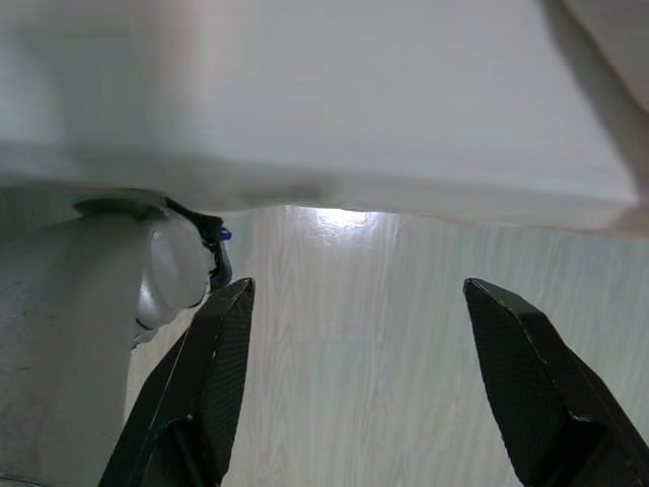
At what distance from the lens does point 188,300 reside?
0.293m

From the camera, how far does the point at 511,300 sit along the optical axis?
0.092 meters

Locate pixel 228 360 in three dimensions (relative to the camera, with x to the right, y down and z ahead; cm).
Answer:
(-1.9, 2.5, 8.3)

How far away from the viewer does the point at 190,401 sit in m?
0.066

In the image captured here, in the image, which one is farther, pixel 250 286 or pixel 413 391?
pixel 413 391

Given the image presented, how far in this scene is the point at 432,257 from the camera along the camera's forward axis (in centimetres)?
62.5

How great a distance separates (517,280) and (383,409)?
0.994 feet

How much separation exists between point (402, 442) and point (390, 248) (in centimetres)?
35.6

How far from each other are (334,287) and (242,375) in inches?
21.75

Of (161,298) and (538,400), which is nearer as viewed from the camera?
(538,400)

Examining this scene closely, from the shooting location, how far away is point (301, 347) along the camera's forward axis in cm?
66.5

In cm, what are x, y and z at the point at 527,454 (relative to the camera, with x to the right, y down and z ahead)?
(3.8, 4.1, 7.7)

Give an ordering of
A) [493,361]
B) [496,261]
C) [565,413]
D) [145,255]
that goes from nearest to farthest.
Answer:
[565,413] < [493,361] < [145,255] < [496,261]

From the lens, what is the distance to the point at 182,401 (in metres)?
0.067

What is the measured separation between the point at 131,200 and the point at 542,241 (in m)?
0.578

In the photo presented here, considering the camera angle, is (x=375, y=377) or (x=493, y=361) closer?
(x=493, y=361)

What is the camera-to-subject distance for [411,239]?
0.621m

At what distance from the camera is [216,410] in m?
0.074

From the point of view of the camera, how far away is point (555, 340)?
0.078m

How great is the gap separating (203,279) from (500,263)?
473 mm

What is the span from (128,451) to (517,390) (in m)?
0.070

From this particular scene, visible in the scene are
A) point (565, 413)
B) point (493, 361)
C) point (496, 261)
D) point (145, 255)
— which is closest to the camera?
point (565, 413)

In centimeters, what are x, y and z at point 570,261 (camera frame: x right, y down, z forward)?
(37.6, 3.4, 62.6)
